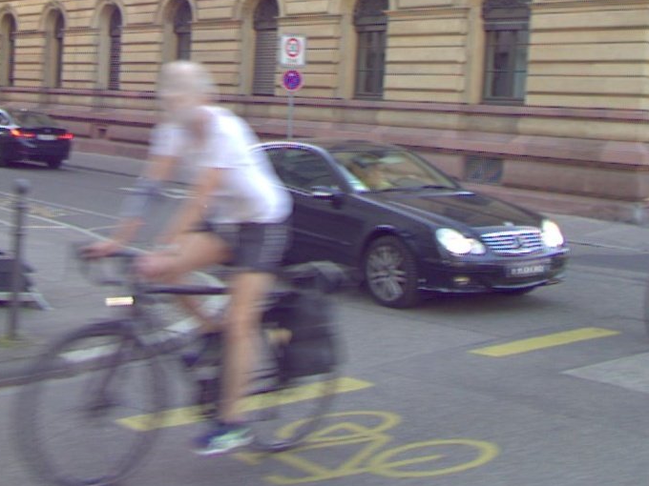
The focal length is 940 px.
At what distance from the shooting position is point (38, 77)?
30064mm

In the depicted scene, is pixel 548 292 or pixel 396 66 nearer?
pixel 548 292

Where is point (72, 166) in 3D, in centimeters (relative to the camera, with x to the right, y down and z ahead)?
(-640, -183, 2322)

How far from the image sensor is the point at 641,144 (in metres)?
16.9

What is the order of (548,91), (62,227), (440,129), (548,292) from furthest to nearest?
1. (440,129)
2. (548,91)
3. (62,227)
4. (548,292)

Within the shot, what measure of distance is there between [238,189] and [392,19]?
53.0 ft

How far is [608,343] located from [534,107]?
35.8 ft

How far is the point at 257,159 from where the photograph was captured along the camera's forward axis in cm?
444

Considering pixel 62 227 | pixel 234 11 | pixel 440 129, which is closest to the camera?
pixel 62 227

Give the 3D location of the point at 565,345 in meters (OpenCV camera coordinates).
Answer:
(1.66, 0.68, 7.26)

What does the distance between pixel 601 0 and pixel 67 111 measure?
16.9 m

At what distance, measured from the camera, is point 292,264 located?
454cm

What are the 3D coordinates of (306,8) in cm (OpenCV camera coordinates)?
(-42, -514, 2140)

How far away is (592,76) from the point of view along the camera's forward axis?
17130mm

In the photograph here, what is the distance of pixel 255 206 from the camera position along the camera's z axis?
423 cm

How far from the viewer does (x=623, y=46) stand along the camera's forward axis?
16.7m

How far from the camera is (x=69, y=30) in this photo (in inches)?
1116

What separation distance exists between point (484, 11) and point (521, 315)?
11.7m

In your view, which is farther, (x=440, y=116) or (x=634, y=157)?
(x=440, y=116)

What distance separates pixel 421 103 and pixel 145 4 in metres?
9.88

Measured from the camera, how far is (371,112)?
20.2 m

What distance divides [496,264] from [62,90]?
75.9 ft

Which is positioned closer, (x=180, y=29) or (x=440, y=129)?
(x=440, y=129)
